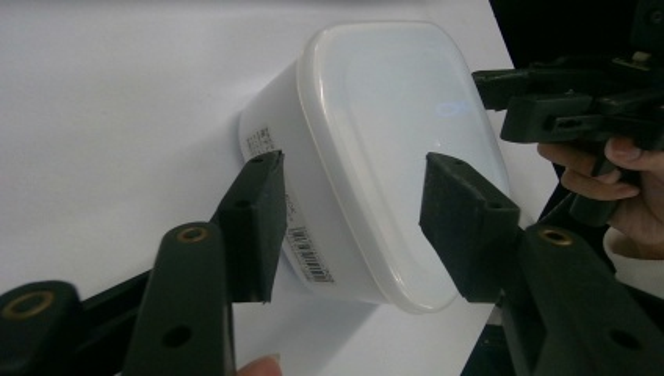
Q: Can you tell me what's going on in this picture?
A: A whitish plastic container with a barcode label sits on a white surface between the black jaws of a gripper, while a hand holds another black device at the right.
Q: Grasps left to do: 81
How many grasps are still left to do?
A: There are 81 grasps left to do.
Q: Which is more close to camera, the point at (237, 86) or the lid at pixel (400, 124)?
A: lid at pixel (400, 124)
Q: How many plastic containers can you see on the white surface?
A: There is one plastic container.
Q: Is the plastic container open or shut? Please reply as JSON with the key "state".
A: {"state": "shut"}
